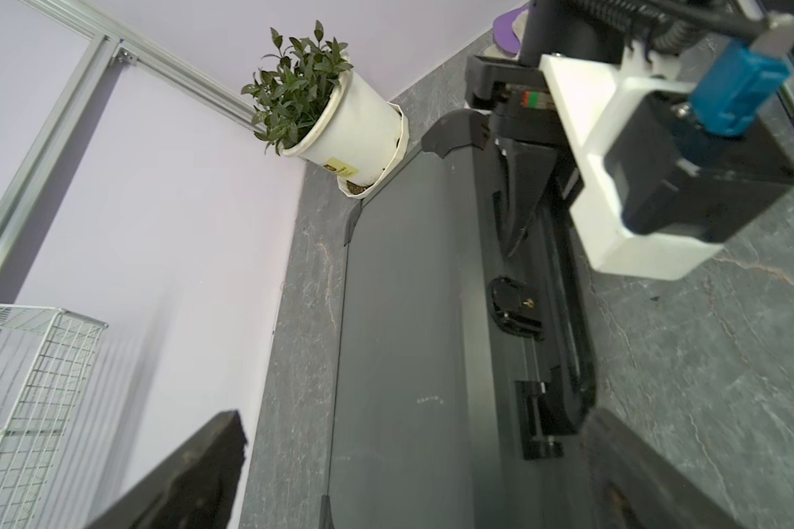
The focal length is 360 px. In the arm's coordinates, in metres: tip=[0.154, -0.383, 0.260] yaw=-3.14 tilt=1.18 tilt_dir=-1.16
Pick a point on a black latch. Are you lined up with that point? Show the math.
Black latch: pixel (512, 297)
Where the gripper would land if lowered vertically: (654, 449)
Offset right in the picture ≈ -0.010 m
Offset up in the picture ≈ 0.063 m
Picture right, in the arm's axes = (cos(yaw), sin(yaw)) = (cos(-3.14), sin(-3.14)) = (-1.000, -0.002)
Picture up, in the arm's axes = (-sin(yaw), cos(yaw)) = (0.002, -1.000)
Move = offset right × picture right + offset up × picture up = -0.010 × (-1.000, -0.002) + 0.063 × (0.002, -1.000) = (0.010, -0.063) m
Target = tip + move = (0.154, -0.383) + (0.010, -0.063) = (0.164, -0.446) m
Length of the move = √(0.010² + (-0.063)²) = 0.064 m
Lined up (within 0.02 m)? 0.064 ≥ 0.02, so no
